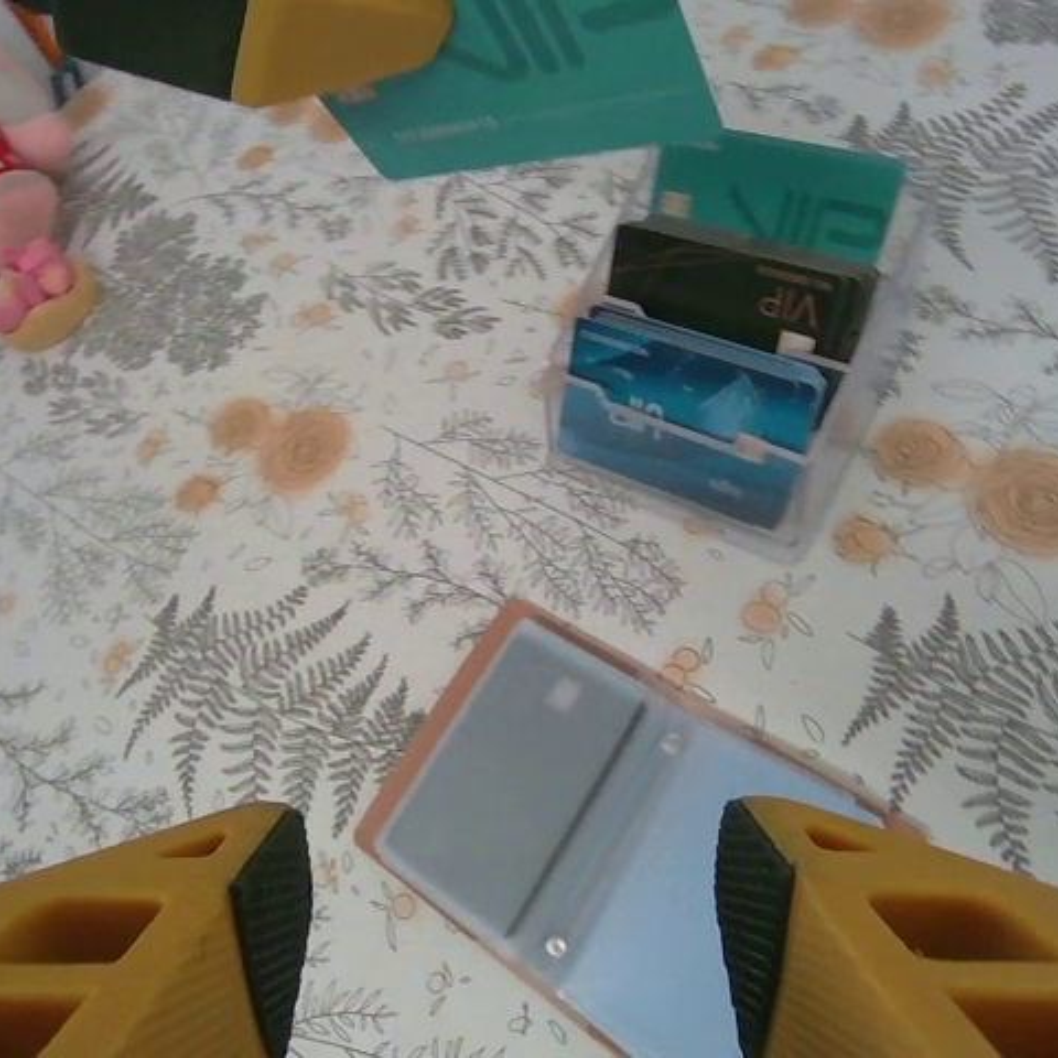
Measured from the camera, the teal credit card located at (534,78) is 17 centimeters away.
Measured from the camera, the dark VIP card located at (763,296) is 29 centimeters away.
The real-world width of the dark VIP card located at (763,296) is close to 3 centimeters.
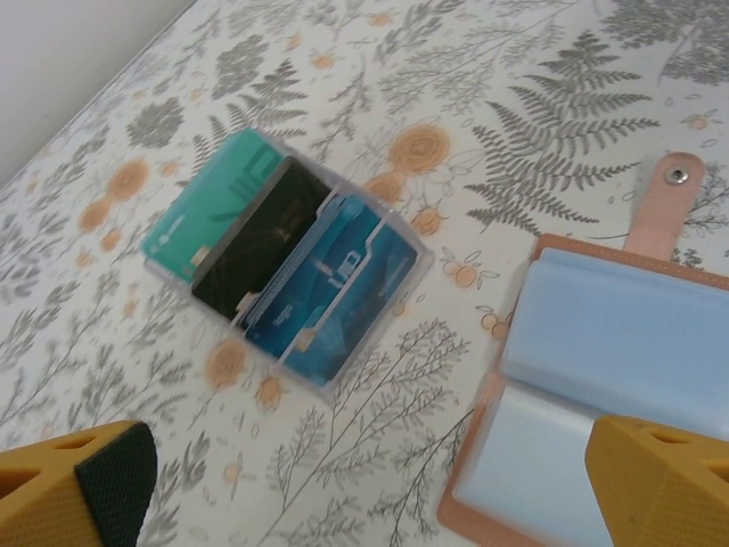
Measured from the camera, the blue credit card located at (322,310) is 24 centimeters away.
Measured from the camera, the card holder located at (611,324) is 21 centimeters away.
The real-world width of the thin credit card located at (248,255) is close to 3 centimeters.
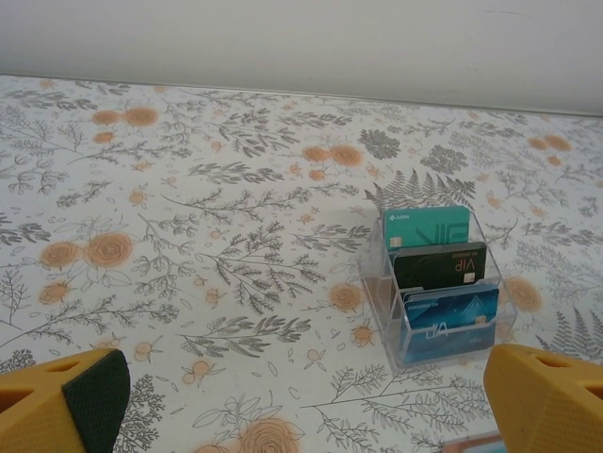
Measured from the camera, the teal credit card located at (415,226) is 33 centimeters away.
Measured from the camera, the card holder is 30 centimeters away.
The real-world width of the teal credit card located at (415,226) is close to 3 centimeters.
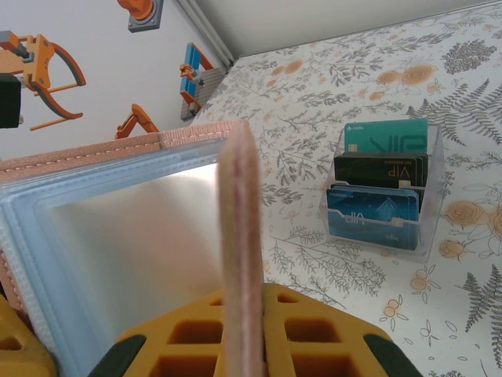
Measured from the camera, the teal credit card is 32 centimeters away.
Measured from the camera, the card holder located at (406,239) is 29 centimeters away.
